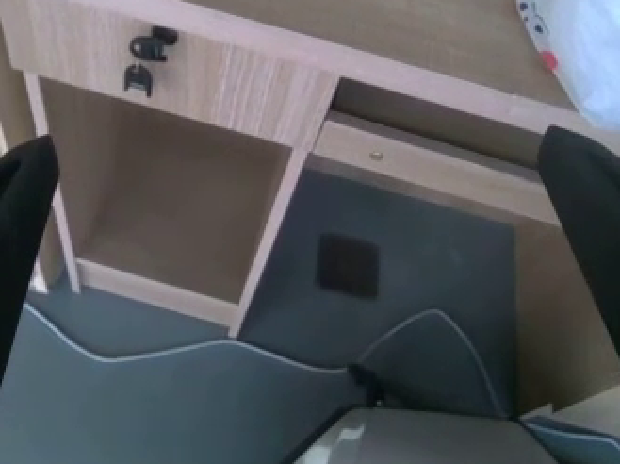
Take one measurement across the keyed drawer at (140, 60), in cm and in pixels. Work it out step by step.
Real span: about 28.6 cm
Edge pixels: (5, 23), (325, 112)
Apparent span = sqrt((325 - 5)^2 + (112 - 23)^2) = 332 px
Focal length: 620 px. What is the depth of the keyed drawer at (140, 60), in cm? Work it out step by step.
Depth = focal length * real span / apparent span = 620 * 28.6 / 332 = 53.4 cm
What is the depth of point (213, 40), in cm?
47.2
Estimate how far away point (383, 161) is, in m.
0.56
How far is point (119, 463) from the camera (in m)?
0.93
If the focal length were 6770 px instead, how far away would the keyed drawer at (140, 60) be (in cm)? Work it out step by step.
Depth = focal length * real span / apparent span = 6770 * 28.6 / 332 = 583.2 cm
